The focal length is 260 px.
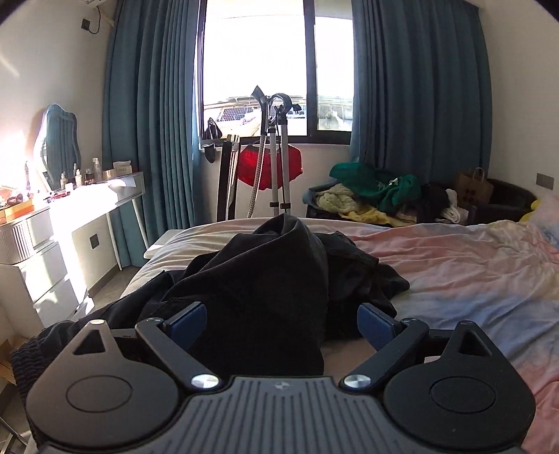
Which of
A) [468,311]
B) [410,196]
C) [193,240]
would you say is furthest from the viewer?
[410,196]

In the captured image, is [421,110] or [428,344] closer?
[428,344]

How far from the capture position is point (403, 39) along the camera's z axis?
1341 millimetres

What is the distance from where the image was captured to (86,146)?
1427mm

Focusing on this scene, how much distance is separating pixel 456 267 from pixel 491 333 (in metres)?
0.248

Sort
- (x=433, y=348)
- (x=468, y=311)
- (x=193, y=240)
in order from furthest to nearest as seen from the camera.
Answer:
(x=193, y=240), (x=468, y=311), (x=433, y=348)

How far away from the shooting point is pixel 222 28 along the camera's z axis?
5.179 ft

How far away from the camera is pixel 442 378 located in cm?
5.4

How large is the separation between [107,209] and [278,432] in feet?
5.417

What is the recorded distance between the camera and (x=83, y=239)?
1.465 m

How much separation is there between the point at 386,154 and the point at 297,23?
4.230 feet

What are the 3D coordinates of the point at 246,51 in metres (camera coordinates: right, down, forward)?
(-0.298, -1.528, 1.665)

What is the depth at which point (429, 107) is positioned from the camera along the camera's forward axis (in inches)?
59.93

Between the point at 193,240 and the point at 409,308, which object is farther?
the point at 193,240

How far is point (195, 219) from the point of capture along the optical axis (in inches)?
74.01

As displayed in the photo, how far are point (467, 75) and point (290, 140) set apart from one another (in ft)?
5.388

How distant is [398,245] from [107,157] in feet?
6.815

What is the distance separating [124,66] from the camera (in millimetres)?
1396

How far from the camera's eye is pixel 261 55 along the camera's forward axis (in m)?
1.675

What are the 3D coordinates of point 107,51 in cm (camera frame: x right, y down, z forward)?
(-147.0, -158.4, 133.3)

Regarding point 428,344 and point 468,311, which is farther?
point 468,311

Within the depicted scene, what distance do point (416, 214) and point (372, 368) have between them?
150.8cm

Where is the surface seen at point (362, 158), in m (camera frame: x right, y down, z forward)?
(0.536, -0.577, 1.666)
